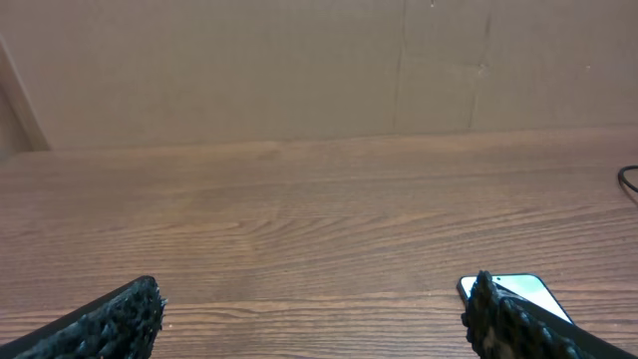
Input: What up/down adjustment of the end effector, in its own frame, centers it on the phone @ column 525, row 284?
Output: Go 14.0 cm down.
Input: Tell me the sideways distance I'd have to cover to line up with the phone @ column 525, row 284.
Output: From here, 18.8 cm to the right.
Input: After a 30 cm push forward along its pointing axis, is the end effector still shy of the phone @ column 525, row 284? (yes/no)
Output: No
